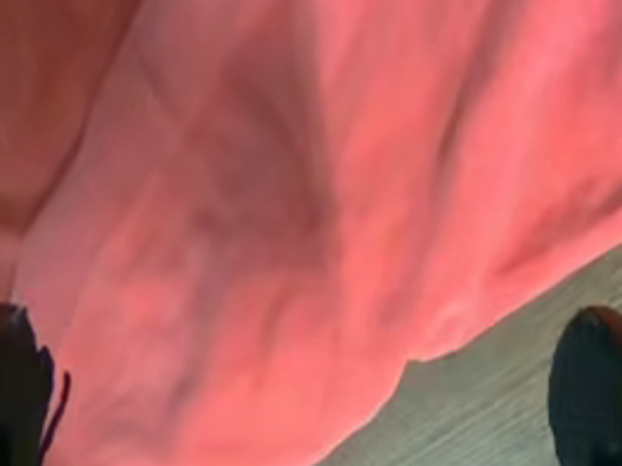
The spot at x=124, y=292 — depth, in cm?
28.3

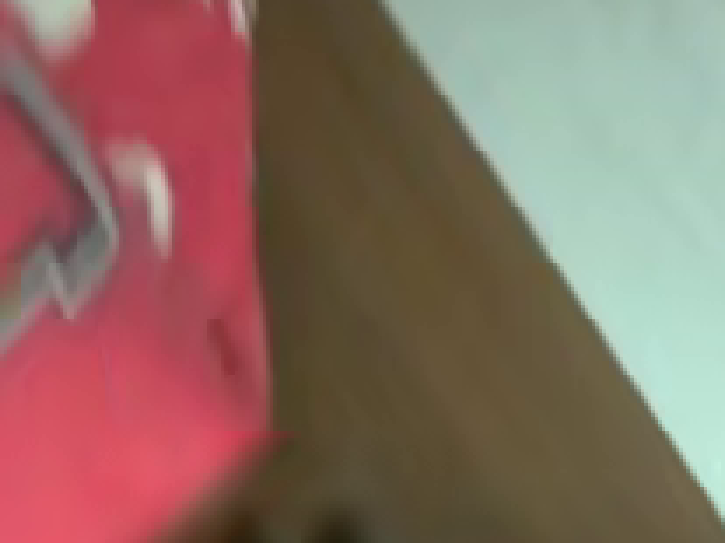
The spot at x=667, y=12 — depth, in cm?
57.0

